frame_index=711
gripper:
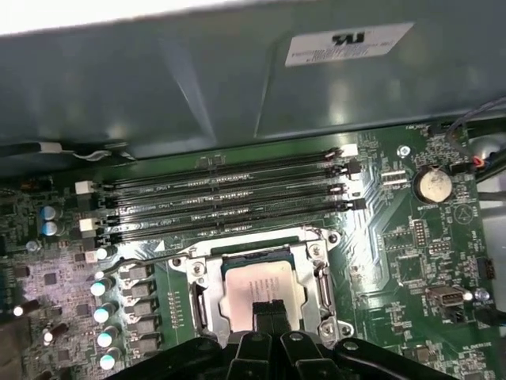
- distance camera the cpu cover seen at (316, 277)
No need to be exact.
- ~18 centimetres
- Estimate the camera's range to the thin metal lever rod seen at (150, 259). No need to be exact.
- ~18 centimetres
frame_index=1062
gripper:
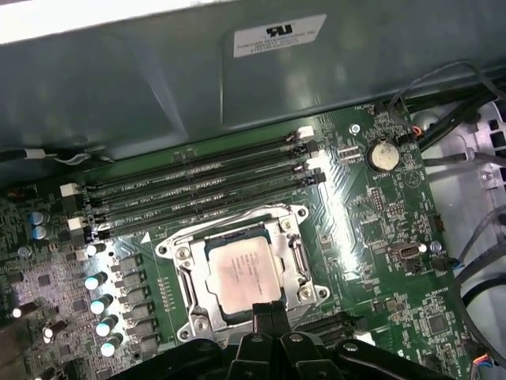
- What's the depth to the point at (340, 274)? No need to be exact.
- ~21 centimetres
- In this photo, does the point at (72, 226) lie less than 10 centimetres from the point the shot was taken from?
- no
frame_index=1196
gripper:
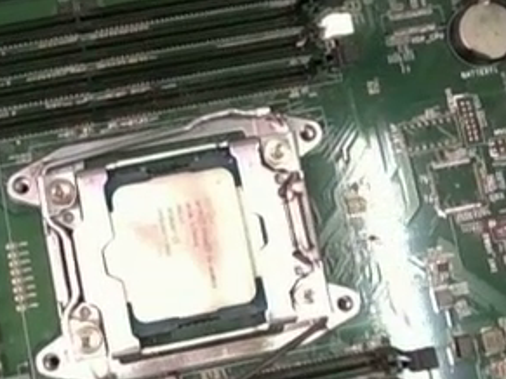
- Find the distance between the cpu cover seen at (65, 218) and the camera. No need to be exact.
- ~21 centimetres
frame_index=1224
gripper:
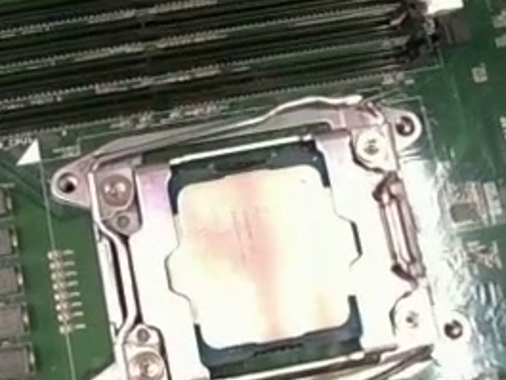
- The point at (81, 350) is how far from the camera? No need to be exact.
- ~19 centimetres
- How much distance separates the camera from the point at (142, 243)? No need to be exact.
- ~20 centimetres
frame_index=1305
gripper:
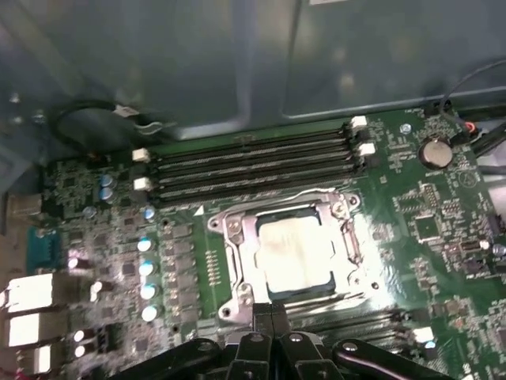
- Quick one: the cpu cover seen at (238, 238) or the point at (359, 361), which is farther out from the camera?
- the cpu cover seen at (238, 238)
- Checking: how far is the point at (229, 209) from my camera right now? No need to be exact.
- ~21 centimetres
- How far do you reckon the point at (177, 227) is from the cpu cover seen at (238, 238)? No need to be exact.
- ~4 centimetres
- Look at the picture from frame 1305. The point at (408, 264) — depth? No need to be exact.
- ~20 centimetres
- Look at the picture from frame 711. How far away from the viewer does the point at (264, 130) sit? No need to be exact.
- ~17 centimetres
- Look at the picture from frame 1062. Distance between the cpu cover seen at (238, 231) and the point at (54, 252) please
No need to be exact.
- ~12 centimetres
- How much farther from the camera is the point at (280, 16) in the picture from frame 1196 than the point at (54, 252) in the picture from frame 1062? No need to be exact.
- 3 centimetres
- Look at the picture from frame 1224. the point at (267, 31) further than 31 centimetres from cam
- no
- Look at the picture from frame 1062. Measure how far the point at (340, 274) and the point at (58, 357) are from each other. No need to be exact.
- ~19 centimetres
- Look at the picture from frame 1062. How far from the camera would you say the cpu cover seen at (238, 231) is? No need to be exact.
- ~20 centimetres
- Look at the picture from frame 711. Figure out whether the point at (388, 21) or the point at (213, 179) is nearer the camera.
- the point at (388, 21)
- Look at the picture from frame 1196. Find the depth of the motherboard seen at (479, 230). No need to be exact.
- ~24 centimetres
